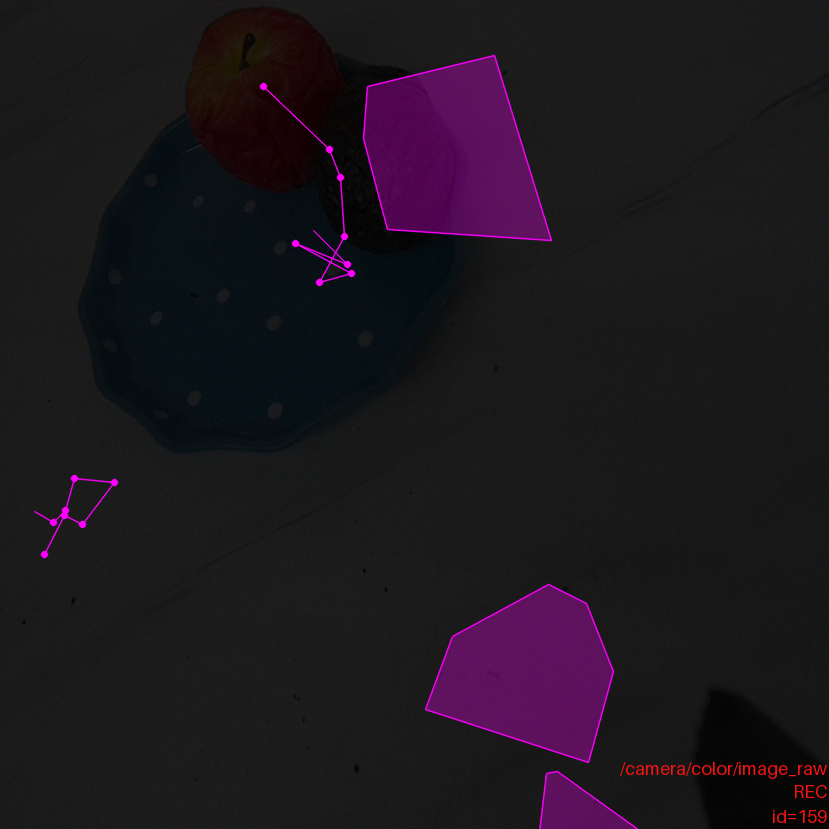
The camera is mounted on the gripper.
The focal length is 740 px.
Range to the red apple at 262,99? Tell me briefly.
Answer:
31.7cm or so.
